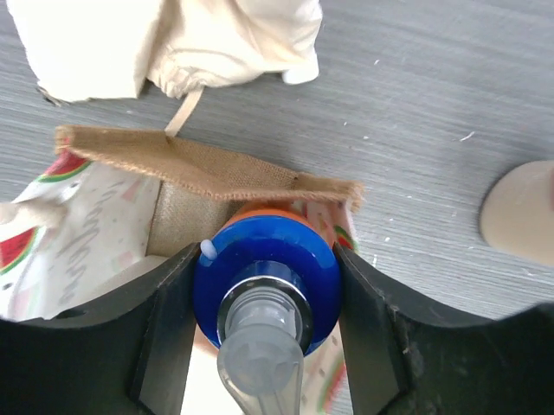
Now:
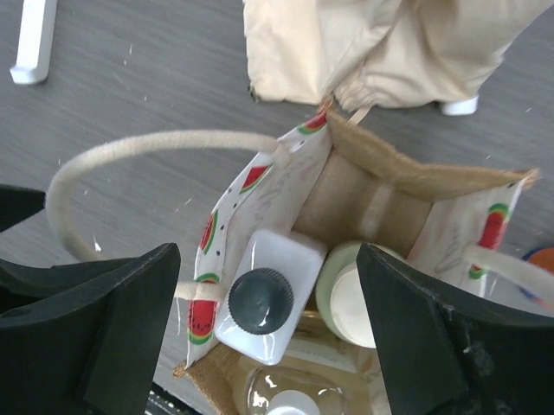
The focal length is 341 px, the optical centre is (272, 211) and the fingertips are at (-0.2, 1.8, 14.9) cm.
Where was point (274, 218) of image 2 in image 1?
[109, 256]
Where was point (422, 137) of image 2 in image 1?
[271, 112]
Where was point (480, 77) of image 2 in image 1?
[306, 37]
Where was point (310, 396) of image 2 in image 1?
out of view
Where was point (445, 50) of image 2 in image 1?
[252, 11]
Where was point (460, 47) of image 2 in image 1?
[259, 8]
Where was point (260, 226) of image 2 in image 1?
[84, 276]
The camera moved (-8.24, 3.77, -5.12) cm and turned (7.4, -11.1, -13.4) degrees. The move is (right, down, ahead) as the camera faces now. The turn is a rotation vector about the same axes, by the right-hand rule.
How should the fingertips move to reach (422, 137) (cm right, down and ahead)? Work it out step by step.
In image 1: (271, 112)
Lens distortion: small
Without the rotation = (271, 112) rotated by (-7.4, 11.1, 13.4) degrees = (354, 166)
Disparity in x = 354 − 422 = -68 px
Pixels from centre = 354 − 272 = 82 px
Depth = (focal length × move right − pixels from centre × move ahead) / disparity = (341 × (-8.24) − 82 × (-5.12)) / (-68) = (-2809.84 − (-419.84)) / (-68) = -2390 / (-68) = 35.1 cm
Right of the camera ≈ 15.6 cm
Down from the camera ≈ -7.7 cm
Offset = (right, down, depth) − fingertips = (15.6, -7.7, 35.1) − (-0.2, 1.8, 14.9) = (15.8, -9.5, 20.2) cm
Between the fingers? no
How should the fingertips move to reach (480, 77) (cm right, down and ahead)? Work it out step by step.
In image 1: (306, 37)
Lens distortion: small
Without the rotation = (306, 37) rotated by (-7.4, 11.1, 13.4) degrees = (406, 102)
Disparity in x = 406 − 480 = -74 px
Pixels from centre = 406 − 272 = 134 px
Depth = (focal length × move right − pixels from centre × move ahead) / disparity = (341 × (-8.24) − 134 × (-5.12)) / (-74) = (-2809.84 − (-686.08)) / (-74) = -2123.76 / (-74) = 28.7 cm
Right of the camera ≈ 17.8 cm
Down from the camera ≈ -11.4 cm
Offset = (right, down, depth) − fingertips = (17.8, -11.4, 28.7) − (-0.2, 1.8, 14.9) = (18.0, -13.2, 13.8) cm
Between the fingers? no
